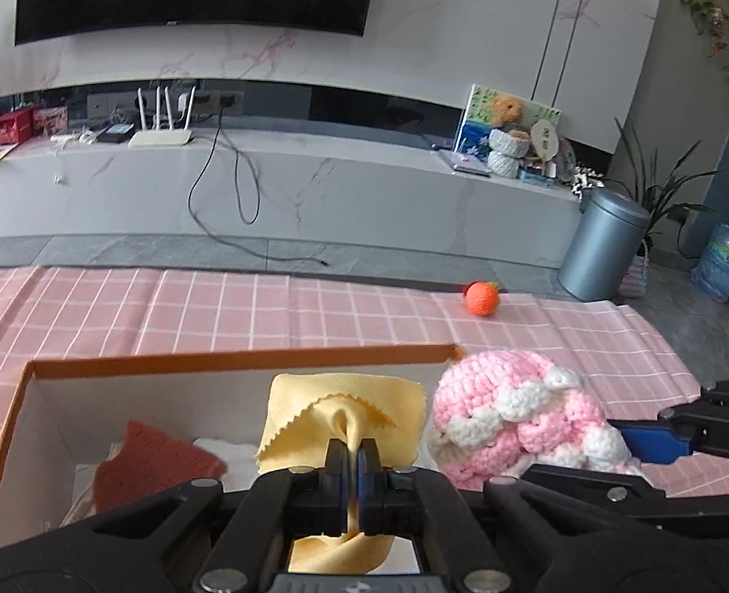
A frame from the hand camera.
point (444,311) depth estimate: 56cm
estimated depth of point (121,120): 136cm
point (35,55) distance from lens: 115cm
